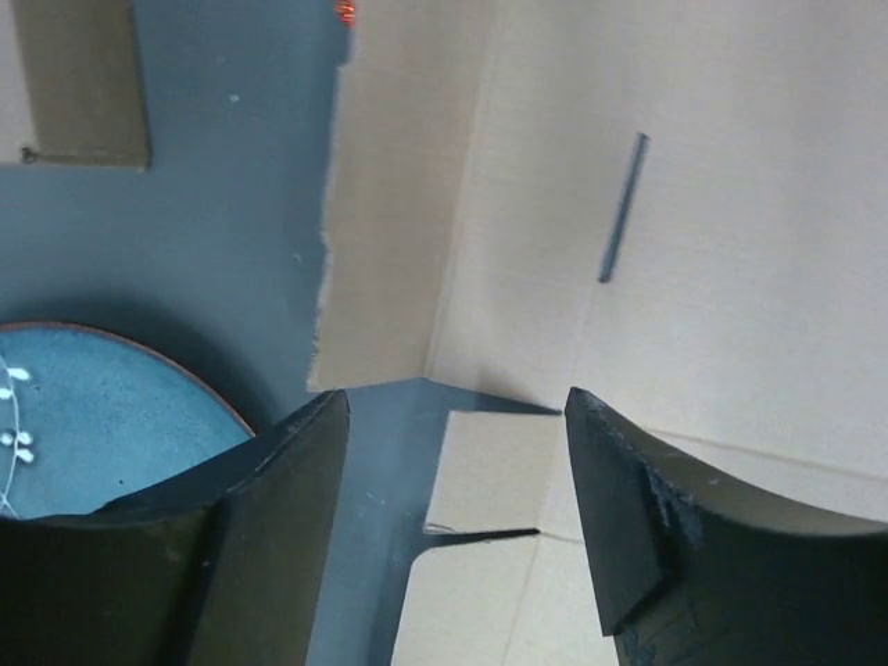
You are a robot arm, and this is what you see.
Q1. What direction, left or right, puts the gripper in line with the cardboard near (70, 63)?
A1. left

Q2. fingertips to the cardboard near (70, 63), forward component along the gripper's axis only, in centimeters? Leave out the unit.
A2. 10.5

